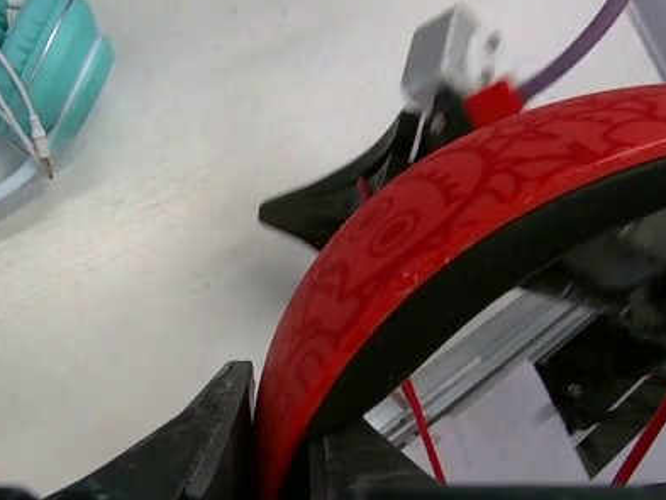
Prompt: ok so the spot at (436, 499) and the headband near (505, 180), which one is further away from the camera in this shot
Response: headband near (505, 180)

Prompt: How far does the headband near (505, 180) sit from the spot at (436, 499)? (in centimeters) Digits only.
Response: 6.8

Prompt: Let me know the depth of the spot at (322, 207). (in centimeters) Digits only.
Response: 37.9

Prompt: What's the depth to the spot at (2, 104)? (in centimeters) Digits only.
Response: 34.8

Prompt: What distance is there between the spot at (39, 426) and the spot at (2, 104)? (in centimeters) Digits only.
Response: 18.4

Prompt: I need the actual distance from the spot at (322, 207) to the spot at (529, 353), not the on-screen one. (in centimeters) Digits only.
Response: 25.6

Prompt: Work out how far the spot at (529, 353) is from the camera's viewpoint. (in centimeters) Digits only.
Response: 54.2

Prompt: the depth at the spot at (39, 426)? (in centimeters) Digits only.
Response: 38.0

